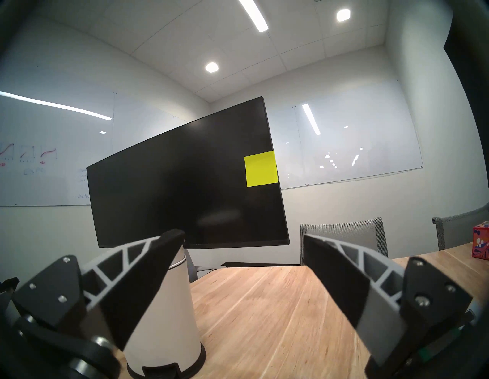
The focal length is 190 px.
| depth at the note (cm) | 43.9 |
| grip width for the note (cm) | 7.5 |
